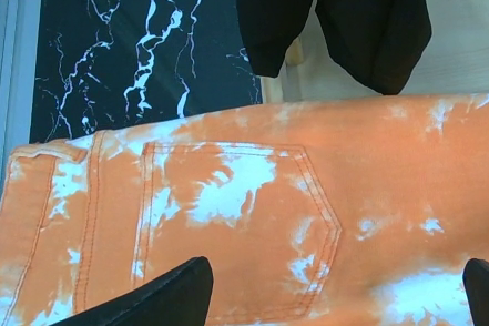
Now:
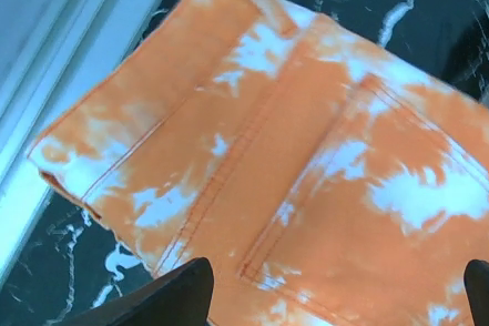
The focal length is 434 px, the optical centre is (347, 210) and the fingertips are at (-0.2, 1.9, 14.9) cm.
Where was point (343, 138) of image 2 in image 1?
[151, 194]
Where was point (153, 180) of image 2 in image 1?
[39, 306]
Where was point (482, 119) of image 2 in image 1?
[231, 116]
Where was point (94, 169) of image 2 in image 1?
out of view
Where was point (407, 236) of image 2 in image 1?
[235, 227]
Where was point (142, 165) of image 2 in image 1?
[27, 302]
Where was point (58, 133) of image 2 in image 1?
out of view
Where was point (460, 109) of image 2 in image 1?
[213, 121]
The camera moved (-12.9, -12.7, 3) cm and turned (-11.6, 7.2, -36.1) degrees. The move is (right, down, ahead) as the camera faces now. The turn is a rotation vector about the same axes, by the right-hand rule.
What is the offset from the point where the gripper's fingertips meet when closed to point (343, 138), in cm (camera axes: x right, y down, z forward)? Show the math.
In image 1: (151, 194)
Lens distortion: small
Corrected for the turn = (151, 194) rotated by (11.6, -7.2, 36.1) degrees = (154, -41)
Shift in x = 154 − 343 = -189 px
Pixels from centre = 154 − 347 = -193 px
Depth = (focal length × move right − pixels from centre × move ahead) ÷ shift = (434 × (-12.9) − (-193) × 3) ÷ (-189) = (-5598.6 − (-579)) ÷ (-189) = -5019.6 ÷ (-189) = 26.6 cm
Right of the camera = (x − centre x) × depth ÷ focal length = (343 − 347) × 26.6 ÷ 434 = -0.2 cm
Down from the camera = (y − centre y) × depth ÷ focal length = (138 − 210) × 26.6 ÷ 434 = -4.4 cm
From the fingertips = (right, down, depth) − fingertips = (-0.2, -4.4, 26.6) − (-0.2, 1.9, 14.9) = (0.0, -6.3, 11.7) cm
Between the fingers? no
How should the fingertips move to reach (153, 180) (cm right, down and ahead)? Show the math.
In image 1: (39, 306)
Lens distortion: small
Corrected for the turn = (39, 306) rotated by (11.6, -7.2, 36.1) degrees = (-26, -15)
Shift in y = -15 − 180 = -195 px
Pixels from centre = -15 − 210 = -225 px
Depth = (focal length × move down − pixels from centre × move ahead) ÷ shift = (434 × (-12.7) − (-225) × 3) ÷ (-195) = (-5511.8 − (-675)) ÷ (-195) = -4836.8 ÷ (-195) = 24.8 cm
Right of the camera = (x − centre x) × depth ÷ focal length = (153 − 347) × 24.8 ÷ 434 = -11.1 cm
Down from the camera = (y − centre y) × depth ÷ focal length = (180 − 210) × 24.8 ÷ 434 = -1.7 cm
From the fingertips = (right, down, depth) − fingertips = (-11.1, -1.7, 24.8) − (-0.2, 1.9, 14.9) = (-10.9, -3.6, 9.9) cm
Between the fingers? no
